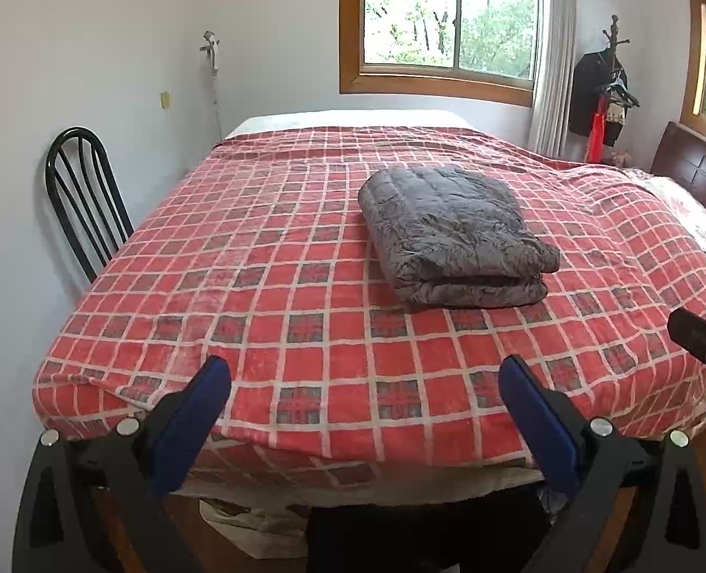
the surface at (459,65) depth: 1873 mm.
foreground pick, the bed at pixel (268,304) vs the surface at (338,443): The surface at (338,443).
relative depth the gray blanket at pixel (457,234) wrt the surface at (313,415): 59 mm.
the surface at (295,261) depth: 464 mm.
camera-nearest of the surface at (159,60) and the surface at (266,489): The surface at (266,489).
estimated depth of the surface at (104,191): 944 mm.
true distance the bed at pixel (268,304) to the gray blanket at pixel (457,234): 239 mm.
